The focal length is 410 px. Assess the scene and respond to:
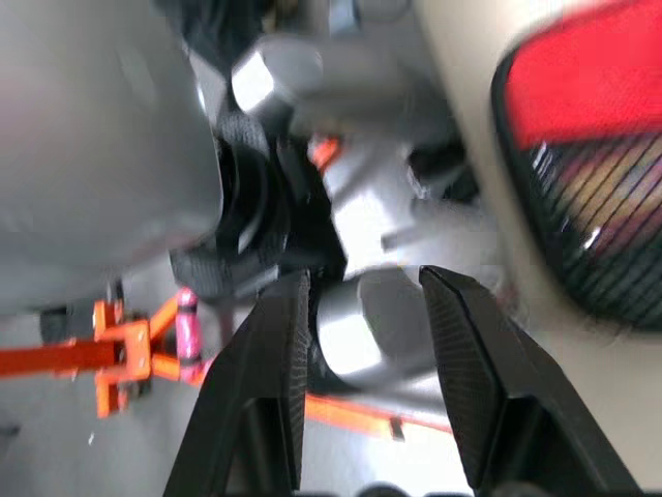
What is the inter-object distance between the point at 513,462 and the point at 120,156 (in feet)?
0.457

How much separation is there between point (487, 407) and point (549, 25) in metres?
0.214

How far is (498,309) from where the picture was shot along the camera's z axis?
3.11 inches

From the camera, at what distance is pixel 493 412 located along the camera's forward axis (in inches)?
2.52

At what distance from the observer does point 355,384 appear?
0.294m

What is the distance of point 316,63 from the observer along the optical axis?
1.192 feet

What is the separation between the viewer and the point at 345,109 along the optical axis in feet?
1.317

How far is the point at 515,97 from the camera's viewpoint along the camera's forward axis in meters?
0.206

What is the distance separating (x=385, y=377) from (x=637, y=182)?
186 millimetres

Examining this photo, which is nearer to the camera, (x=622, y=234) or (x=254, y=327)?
(x=254, y=327)

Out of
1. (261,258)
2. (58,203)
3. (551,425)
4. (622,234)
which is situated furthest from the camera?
(261,258)

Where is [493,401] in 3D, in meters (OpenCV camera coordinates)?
(0.026, 0.024, 0.064)

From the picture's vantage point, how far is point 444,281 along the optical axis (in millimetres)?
89

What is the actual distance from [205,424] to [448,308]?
0.052m

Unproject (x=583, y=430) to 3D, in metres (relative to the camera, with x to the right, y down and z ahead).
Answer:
(0.037, 0.026, 0.059)

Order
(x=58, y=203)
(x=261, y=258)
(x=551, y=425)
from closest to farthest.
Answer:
(x=551, y=425)
(x=58, y=203)
(x=261, y=258)

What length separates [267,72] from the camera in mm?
335

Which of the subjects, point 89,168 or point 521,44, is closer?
point 89,168

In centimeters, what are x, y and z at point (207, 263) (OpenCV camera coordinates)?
(-8.2, 1.0, 28.6)

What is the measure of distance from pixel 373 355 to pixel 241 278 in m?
0.104

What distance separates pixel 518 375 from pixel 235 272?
235 millimetres

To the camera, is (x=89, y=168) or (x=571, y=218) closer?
(x=89, y=168)

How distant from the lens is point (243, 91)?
349 millimetres
